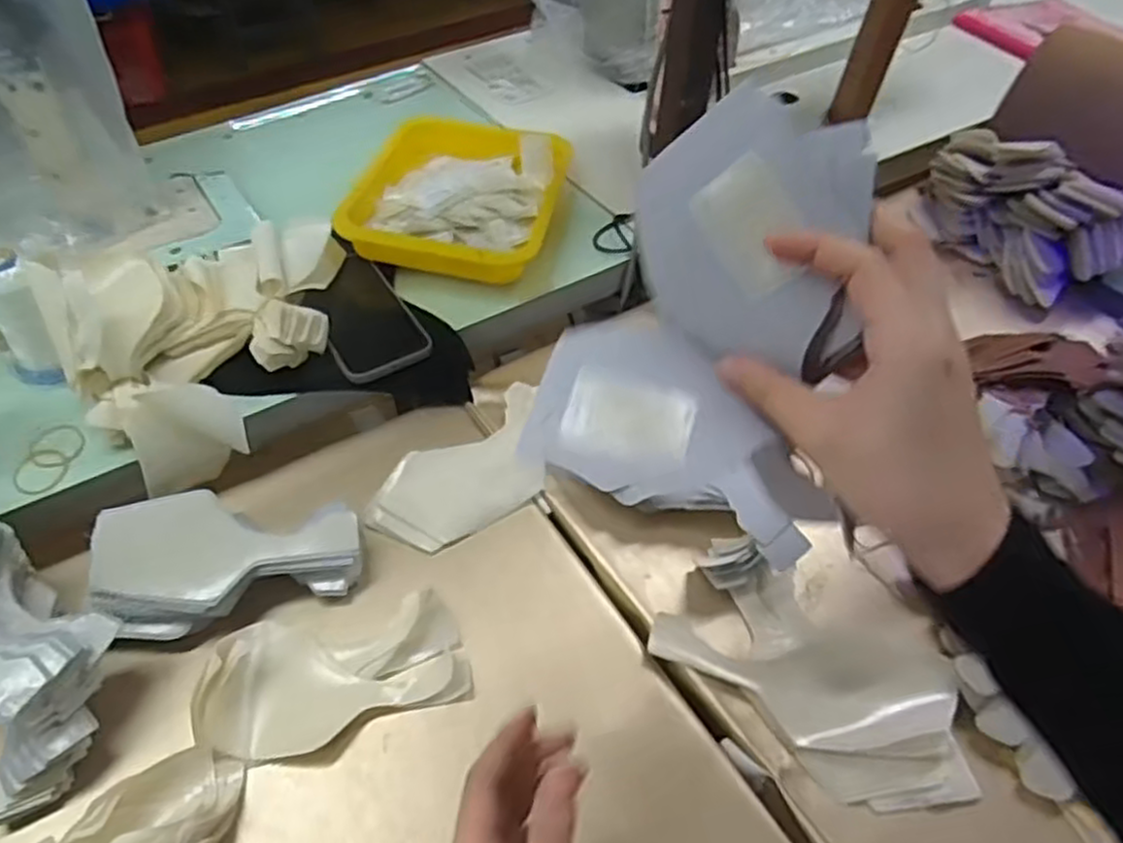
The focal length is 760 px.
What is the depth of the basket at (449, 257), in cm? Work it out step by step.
Edge pixels: (352, 186), (551, 226)
Physical size ≈ 21.0 cm
Apparent size = √((551 − 352)² + (226 − 186)²) = 203 px
Depth = focal length × physical size / apparent size = 760 × 21.0 / 203 = 78.6 cm
